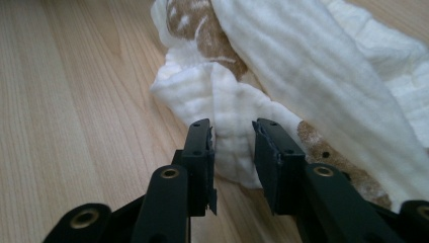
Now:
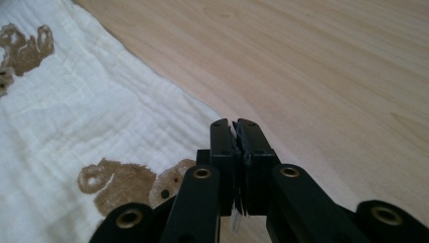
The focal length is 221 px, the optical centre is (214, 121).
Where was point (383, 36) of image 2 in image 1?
out of view
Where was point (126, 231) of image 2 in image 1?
on the gripper
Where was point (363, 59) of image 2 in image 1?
out of view
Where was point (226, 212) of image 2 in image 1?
on the gripper
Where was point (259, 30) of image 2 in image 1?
out of view
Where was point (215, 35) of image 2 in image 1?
out of view
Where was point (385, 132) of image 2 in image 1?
out of view
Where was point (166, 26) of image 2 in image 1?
out of view
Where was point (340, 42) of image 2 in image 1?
out of view
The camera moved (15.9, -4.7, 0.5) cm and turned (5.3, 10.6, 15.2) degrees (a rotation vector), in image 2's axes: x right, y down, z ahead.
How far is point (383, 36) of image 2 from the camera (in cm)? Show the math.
Same point in image 1: out of view, so can't triangulate
Depth by eye ≈ 19.0 cm
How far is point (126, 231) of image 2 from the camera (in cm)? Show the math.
Same point in image 1: it moves with the camera, so can't triangulate
Depth by eye ≈ 5.2 cm
